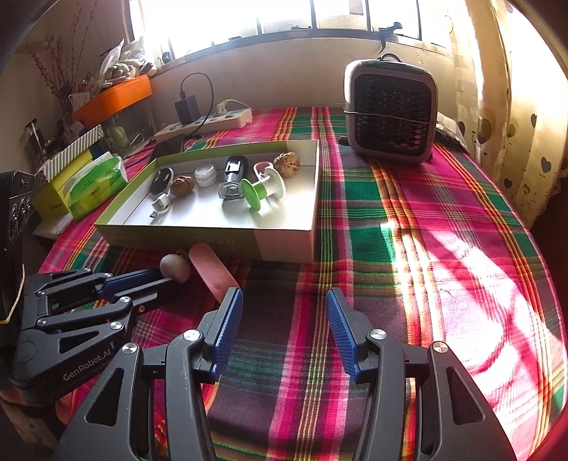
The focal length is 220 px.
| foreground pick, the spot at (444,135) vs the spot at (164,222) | the spot at (164,222) |
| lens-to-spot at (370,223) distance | 180 mm |
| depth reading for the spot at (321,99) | 485 mm |
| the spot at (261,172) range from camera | 232 mm |
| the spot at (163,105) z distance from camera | 529 mm |
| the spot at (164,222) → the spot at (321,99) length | 496 mm |
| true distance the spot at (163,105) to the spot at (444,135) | 764 mm |
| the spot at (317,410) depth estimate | 91 mm |
